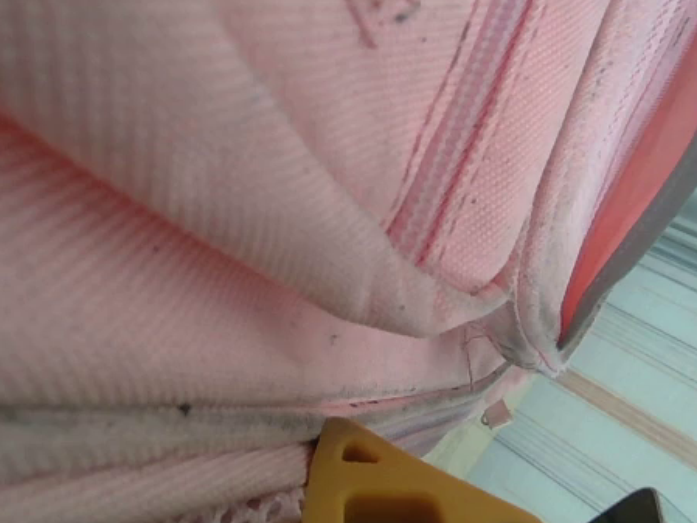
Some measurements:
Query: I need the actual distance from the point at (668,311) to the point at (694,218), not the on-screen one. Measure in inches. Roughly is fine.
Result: 6
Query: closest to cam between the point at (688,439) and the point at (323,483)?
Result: point at (323,483)
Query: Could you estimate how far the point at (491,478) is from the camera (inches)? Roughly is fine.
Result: 31
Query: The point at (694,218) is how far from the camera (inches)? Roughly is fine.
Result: 35
